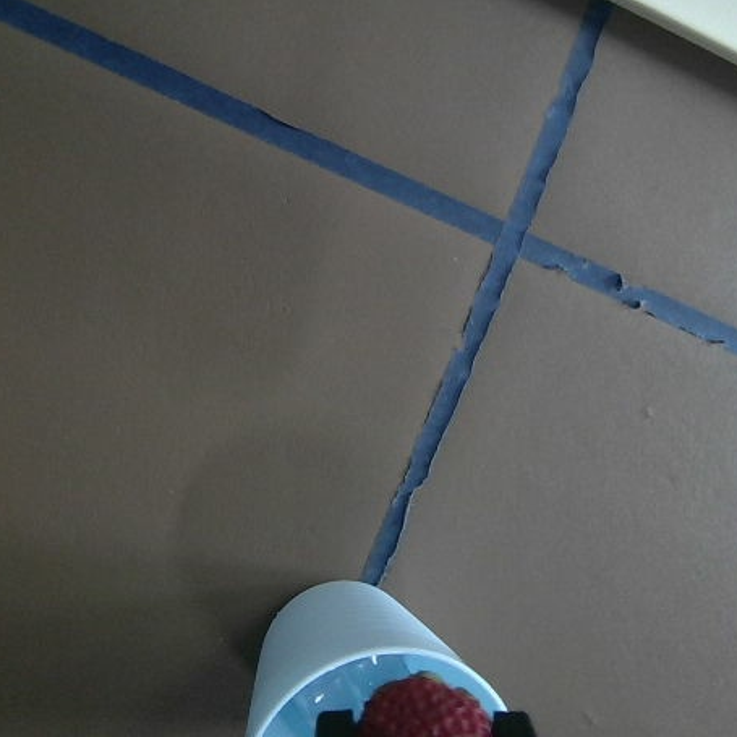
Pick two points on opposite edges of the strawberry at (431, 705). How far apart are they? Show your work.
True size ≈ 2.3 cm
Edges: (366, 705), (480, 705)
Size in the image = 480 − 366 = 114 px
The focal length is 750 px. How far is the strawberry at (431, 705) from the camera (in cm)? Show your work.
Distance from the camera = focal length × true size / size in the image = 750 × 2.3 / 114 = 15.1 cm
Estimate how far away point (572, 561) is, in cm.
29.9
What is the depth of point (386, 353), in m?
0.28
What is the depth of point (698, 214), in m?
0.30
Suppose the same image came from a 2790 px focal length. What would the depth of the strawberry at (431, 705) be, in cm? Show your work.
Distance from the camera = focal length × true size / size in the image = 2790 × 2.3 / 114 = 56.3 cm
